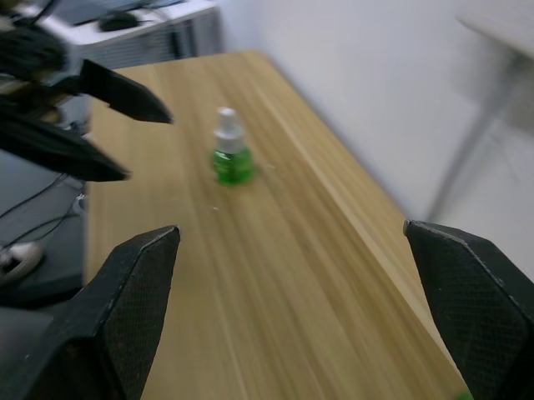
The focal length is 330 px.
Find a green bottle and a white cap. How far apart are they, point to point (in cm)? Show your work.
Green bottle: at (232, 157), depth ≈ 34.2 cm
White cap: at (229, 132), depth ≈ 32.0 cm
Difference across the image ≈ 2.2 cm
Depth difference = 34.2 − 32.0 = 2.2 cm
Straight-line distance = √(difference across the image² + depth difference²) = √(2.2² + 2.2²) = 3.1 cm
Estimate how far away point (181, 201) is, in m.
0.355
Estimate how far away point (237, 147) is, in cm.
33.3
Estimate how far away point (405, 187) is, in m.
0.352
